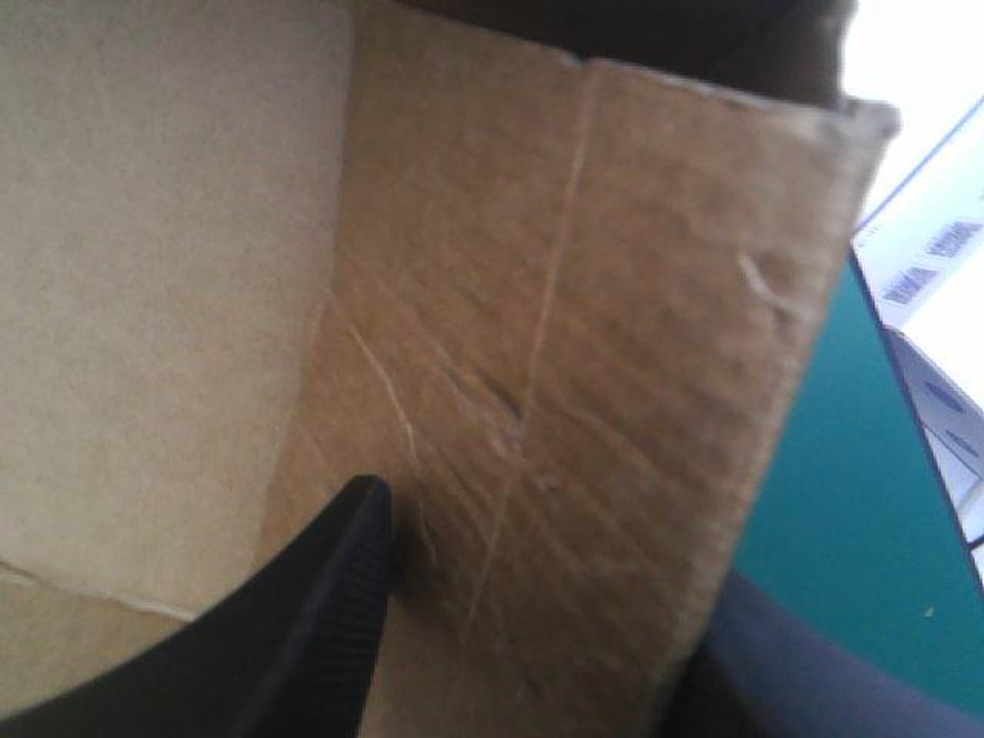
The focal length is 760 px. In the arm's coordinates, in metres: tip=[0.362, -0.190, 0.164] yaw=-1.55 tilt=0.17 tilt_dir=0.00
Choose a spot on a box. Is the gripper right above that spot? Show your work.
Box: pixel (648, 268)
Spot straight below the gripper: (498, 532)
Error right in the picture ≈ 0.015 m
Error up in the picture ≈ 0.047 m
Picture right, in the arm's axes = (cos(yaw), sin(yaw)) = (cos(-1.55), sin(-1.55)) = (0.021, -1.000)
Picture up, in the arm's axes = (-sin(yaw), cos(yaw)) = (1.000, 0.021)
Move = error right · picture right + error up · picture up = 0.015 · (0.021, -1.000) + 0.047 · (1.000, 0.021) = (0.047, -0.014) m
Goal = tip + move = (0.362, -0.190) + (0.047, -0.014) = (0.409, -0.204) m
Length of the move = √(0.047² + (-0.014)²) = 0.049 m
Lined up (within 0.02 m)? 0.049 ≥ 0.02, so no
